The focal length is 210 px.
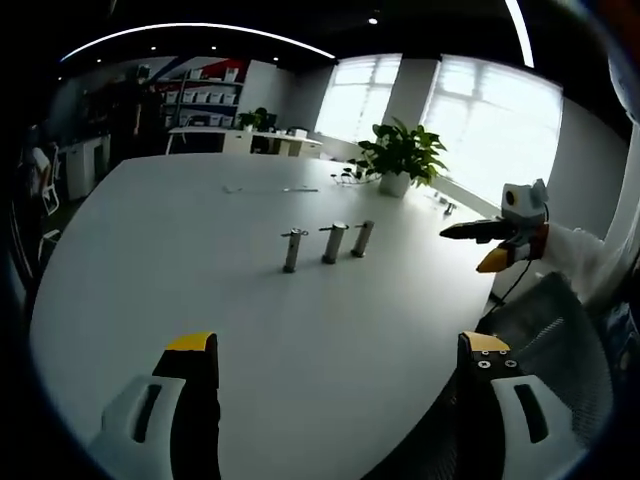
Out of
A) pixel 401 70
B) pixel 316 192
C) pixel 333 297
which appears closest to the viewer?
pixel 333 297

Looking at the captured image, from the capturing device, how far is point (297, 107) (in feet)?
14.17

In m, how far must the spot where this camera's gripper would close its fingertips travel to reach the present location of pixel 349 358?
0.10

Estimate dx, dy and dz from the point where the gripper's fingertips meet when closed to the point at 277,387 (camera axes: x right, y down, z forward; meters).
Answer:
(-0.052, 0.066, 0.034)

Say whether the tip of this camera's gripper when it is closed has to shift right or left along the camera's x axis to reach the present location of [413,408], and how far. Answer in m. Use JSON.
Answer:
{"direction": "right", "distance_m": 0.076}

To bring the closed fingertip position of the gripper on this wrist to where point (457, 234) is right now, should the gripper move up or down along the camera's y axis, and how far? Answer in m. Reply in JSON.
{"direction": "up", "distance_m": 0.074}

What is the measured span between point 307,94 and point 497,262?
522.1cm

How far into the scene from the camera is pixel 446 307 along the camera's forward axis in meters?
0.31

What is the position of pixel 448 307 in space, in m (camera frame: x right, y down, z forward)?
(0.194, 0.106, 0.309)

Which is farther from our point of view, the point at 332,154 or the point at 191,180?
the point at 332,154

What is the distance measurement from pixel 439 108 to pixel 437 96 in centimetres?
19.5

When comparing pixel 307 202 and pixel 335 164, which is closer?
pixel 307 202

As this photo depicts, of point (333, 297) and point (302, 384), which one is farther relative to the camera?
point (333, 297)

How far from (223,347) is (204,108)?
210.97 inches

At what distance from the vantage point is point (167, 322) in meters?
0.16

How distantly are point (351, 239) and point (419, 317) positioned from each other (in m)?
0.21

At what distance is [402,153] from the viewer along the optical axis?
81.1 centimetres

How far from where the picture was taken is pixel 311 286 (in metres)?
0.28

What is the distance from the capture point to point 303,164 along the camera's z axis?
39.78 inches

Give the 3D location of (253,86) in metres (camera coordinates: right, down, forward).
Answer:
(-1.941, -3.849, 3.844)

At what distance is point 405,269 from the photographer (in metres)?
0.38

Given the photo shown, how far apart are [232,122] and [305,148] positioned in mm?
2552

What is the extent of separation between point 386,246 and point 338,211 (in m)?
0.17

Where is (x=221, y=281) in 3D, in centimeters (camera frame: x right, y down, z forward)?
(-13.9, 4.6, 23.7)

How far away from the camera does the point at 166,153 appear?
6.565ft

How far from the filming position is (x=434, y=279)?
0.38m

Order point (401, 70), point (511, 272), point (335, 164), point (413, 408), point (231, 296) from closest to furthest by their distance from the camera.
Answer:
point (413, 408), point (231, 296), point (335, 164), point (511, 272), point (401, 70)
